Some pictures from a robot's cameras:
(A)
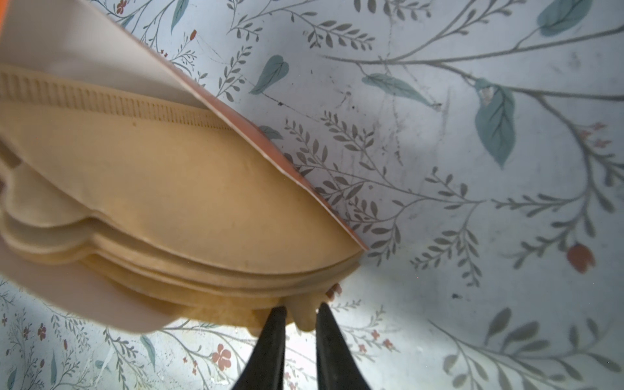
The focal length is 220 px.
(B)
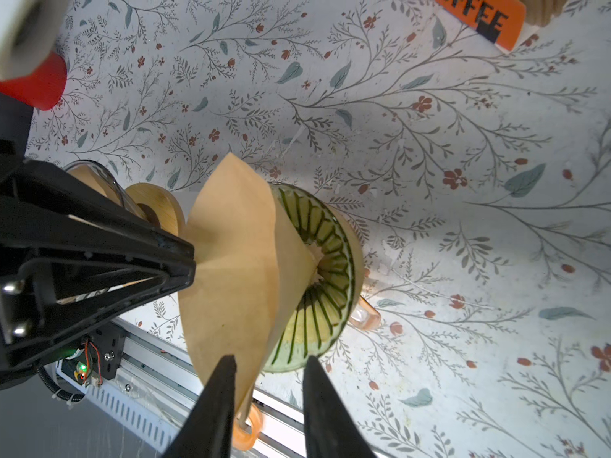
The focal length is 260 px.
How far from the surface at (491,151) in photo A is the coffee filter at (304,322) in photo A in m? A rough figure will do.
The actual distance between the coffee filter at (304,322) in photo A and the surface at (491,151) in photo A is close to 0.12 meters.
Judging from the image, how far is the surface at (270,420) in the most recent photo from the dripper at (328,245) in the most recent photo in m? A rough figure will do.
distance from the surface at (270,420) in the most recent photo to the dripper at (328,245) in the most recent photo is roughly 0.25 meters
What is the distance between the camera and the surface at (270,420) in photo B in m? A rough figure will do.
Seen from the camera, the surface at (270,420) in photo B lies at a depth of 0.29 meters.
